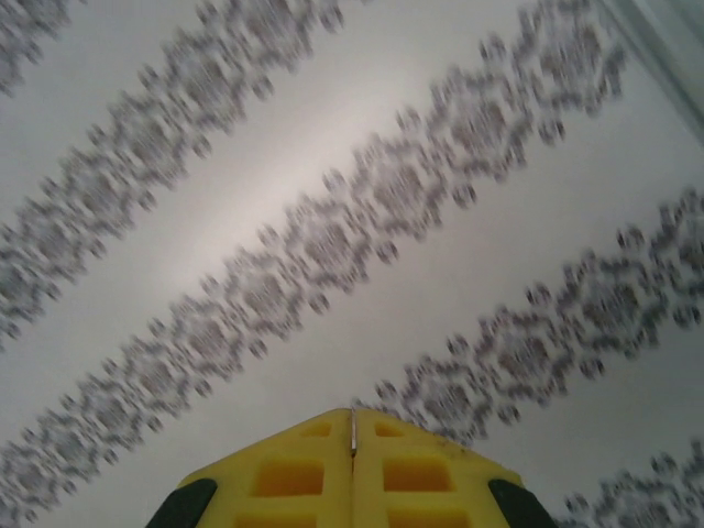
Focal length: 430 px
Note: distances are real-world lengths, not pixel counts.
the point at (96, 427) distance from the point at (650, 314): 0.422m.
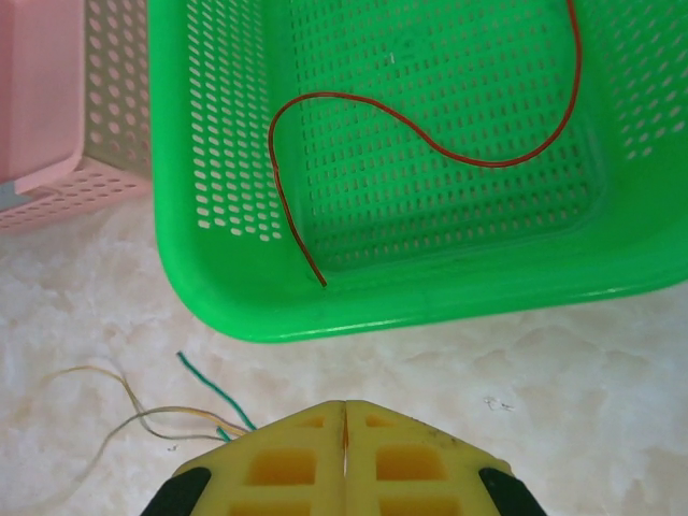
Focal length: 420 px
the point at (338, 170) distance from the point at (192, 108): 0.100m.
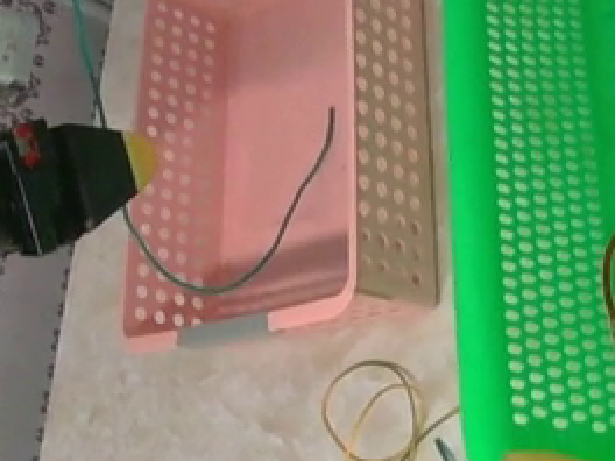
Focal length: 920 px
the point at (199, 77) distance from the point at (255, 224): 0.129m.
